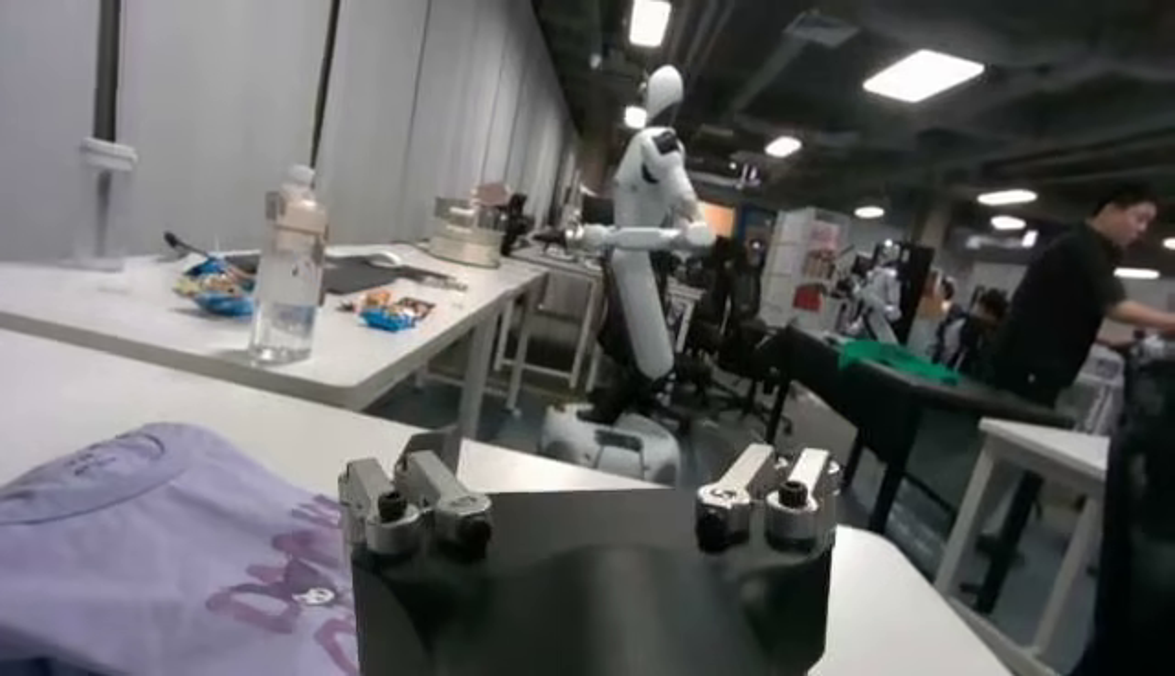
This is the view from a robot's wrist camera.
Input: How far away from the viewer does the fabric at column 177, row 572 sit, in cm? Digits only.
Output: 31.0
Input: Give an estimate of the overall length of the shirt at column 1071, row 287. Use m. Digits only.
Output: 0.660
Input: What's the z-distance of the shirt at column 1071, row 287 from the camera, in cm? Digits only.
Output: 249.2
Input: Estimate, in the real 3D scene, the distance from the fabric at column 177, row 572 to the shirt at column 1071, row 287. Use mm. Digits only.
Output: 3109
